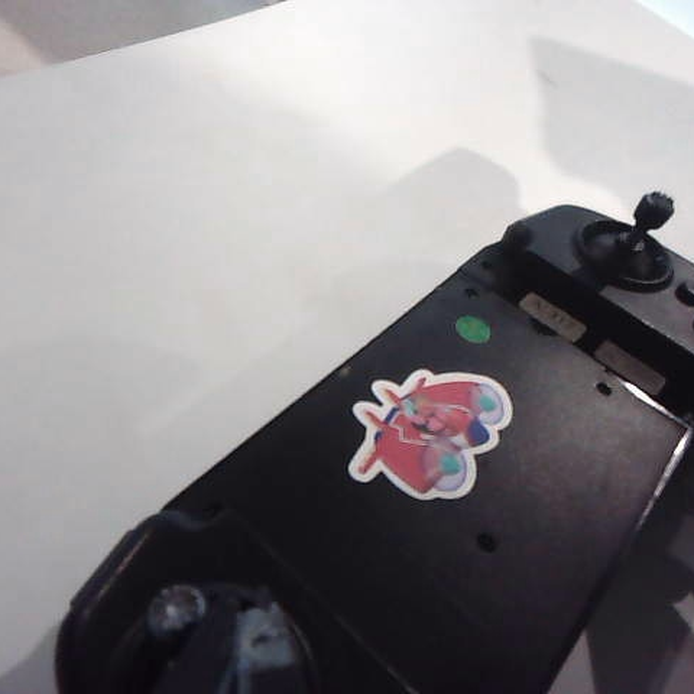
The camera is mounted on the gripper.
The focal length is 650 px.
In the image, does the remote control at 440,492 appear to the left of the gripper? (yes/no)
no

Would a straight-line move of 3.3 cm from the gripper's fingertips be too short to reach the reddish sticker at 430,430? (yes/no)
yes

